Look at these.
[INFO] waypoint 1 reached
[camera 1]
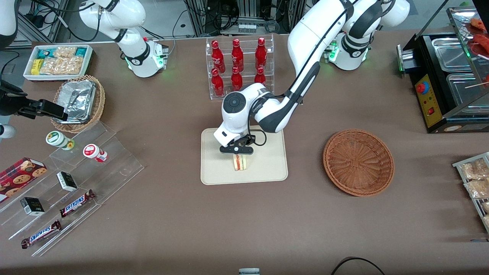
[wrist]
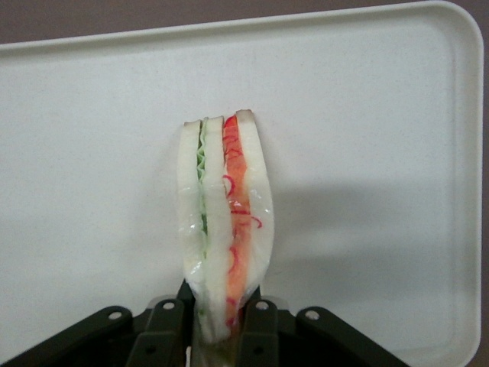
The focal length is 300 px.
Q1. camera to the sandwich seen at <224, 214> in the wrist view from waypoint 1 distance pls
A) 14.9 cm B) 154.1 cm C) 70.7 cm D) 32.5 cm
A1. A

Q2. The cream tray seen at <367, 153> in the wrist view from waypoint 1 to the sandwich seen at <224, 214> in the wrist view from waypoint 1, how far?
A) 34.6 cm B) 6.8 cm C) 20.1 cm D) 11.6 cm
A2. D

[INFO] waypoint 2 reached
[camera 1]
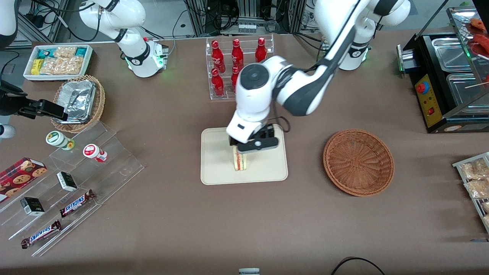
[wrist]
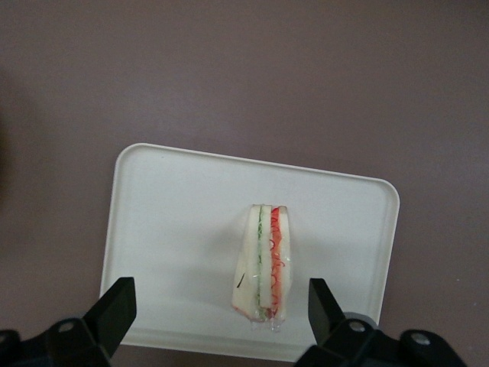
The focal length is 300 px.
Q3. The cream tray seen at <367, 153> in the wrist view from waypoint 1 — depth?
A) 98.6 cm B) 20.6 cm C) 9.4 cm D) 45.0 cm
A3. B

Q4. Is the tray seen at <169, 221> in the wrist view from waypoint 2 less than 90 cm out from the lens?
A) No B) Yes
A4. B

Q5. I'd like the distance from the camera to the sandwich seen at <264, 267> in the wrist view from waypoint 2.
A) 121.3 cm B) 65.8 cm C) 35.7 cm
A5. C

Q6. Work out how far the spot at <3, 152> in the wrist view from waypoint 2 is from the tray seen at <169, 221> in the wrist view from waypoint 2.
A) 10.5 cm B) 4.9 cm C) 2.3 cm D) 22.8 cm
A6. D

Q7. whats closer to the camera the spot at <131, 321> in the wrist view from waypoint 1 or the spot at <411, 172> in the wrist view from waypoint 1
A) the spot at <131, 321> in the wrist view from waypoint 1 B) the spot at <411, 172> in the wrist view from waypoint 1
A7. A

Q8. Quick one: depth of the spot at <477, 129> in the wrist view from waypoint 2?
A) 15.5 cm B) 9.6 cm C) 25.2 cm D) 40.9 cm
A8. D

